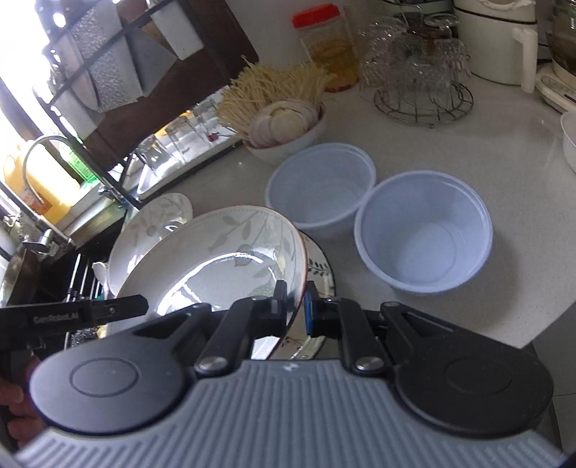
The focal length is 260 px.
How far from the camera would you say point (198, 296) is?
0.194 meters

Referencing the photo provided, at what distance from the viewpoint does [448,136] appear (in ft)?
0.986

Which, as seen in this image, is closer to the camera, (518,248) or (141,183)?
(518,248)

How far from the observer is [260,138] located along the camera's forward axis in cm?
30.3

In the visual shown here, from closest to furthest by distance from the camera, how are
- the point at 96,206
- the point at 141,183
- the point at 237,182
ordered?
the point at 237,182, the point at 141,183, the point at 96,206

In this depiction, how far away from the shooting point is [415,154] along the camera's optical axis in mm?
305

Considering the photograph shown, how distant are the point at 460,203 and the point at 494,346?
0.639 ft

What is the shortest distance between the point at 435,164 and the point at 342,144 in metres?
0.118

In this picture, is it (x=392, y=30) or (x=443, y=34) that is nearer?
(x=443, y=34)

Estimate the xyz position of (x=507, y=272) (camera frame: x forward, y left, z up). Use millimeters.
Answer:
(181, -198, -49)

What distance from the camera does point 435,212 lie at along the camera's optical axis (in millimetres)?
234

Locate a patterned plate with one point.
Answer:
(320,270)

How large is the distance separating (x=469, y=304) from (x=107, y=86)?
545mm

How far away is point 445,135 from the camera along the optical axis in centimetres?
30.4

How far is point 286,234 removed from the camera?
0.171m

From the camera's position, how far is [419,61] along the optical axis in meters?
0.265

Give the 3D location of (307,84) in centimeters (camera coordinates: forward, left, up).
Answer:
(32.1, -2.2, 18.0)

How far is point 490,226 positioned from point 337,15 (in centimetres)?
42.7
